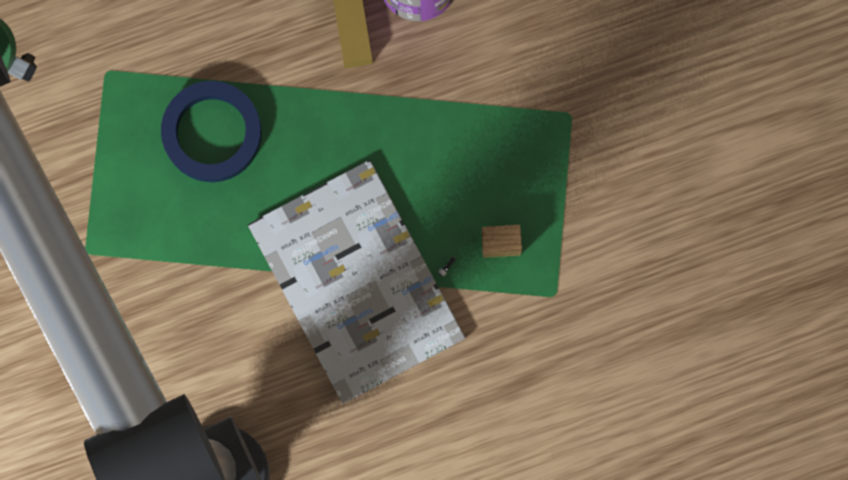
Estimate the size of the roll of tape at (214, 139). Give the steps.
Real size ≈ 11.1 cm
Opposite edges: (188, 86), (233, 176)
Size in the image = √((233 - 188)² + (176 - 86)²) = 101 px
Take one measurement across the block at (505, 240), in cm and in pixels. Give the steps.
Real size ≈ 4.2 cm
Opposite edges: (482, 242), (520, 240)
Size in the image = √((520 - 482)² + (242 - 240)²) = 38 px
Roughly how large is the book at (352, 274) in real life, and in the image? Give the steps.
Real size ≈ 21.9 cm
Opposite edges: (309, 192), (403, 370)
Size in the image = √((403 - 309)² + (370 - 192)²) = 201 px
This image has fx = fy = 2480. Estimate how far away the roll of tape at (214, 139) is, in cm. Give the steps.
Depth = focal length · real size / size in the image = 2480 · 11.1 / 101 = 272.6 cm
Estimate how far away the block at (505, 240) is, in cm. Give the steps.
Depth = focal length · real size / size in the image = 2480 · 4.2 / 38 = 274.1 cm
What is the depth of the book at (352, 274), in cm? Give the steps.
Depth = focal length · real size / size in the image = 2480 · 21.9 / 201 = 270.2 cm
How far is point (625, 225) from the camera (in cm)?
271.3
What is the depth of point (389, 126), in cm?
272.5
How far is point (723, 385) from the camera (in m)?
2.69
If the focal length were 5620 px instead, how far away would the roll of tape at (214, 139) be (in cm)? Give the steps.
Depth = focal length · real size / size in the image = 5620 · 11.1 / 101 = 617.6 cm
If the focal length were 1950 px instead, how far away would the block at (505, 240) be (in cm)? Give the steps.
Depth = focal length · real size / size in the image = 1950 · 4.2 / 38 = 215.5 cm
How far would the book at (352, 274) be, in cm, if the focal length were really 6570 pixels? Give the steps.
Depth = focal length · real size / size in the image = 6570 · 21.9 / 201 = 715.8 cm
